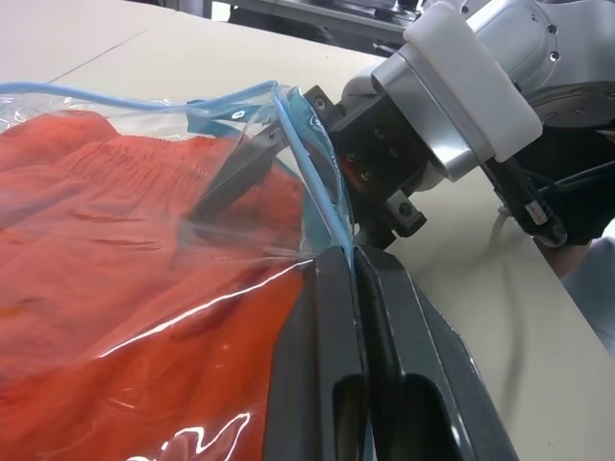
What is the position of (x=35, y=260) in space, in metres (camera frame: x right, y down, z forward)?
(-0.108, 0.011, 0.148)

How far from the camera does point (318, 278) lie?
75 mm

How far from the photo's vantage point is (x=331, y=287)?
0.072 m

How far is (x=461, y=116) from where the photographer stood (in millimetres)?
117

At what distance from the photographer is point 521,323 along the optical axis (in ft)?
0.666

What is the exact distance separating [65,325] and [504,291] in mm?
219

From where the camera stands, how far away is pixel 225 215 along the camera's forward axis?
16.2cm

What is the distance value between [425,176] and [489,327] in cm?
9.7

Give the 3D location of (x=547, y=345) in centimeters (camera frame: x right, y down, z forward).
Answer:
(12.4, 5.9, 19.5)

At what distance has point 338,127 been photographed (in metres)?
0.145

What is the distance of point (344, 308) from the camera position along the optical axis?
0.221 feet

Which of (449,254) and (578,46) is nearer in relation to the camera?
(578,46)

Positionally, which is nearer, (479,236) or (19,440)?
(19,440)

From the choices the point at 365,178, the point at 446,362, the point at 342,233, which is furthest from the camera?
the point at 365,178

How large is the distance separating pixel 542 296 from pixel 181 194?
21.2cm

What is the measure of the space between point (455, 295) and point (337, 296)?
160mm

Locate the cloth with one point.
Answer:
[144, 230]

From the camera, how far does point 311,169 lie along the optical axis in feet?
0.412
